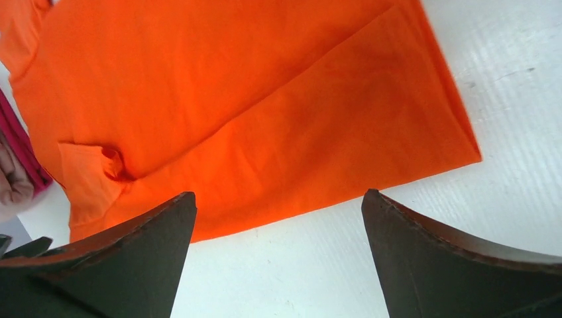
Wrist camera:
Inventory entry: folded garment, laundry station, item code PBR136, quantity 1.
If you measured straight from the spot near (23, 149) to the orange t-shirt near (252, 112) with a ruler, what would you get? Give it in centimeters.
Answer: approx. 47.0 cm
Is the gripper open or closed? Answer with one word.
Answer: Open
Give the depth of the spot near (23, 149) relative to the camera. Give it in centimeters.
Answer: approx. 49.1 cm
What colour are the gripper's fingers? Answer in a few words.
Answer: Black or very dark
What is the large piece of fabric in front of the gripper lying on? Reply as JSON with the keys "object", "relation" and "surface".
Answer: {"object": "large piece of fabric", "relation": "on", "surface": "table"}
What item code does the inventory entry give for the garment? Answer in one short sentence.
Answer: The item code is PBR136.
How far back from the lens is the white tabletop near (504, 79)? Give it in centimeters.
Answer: approx. 18.2 cm
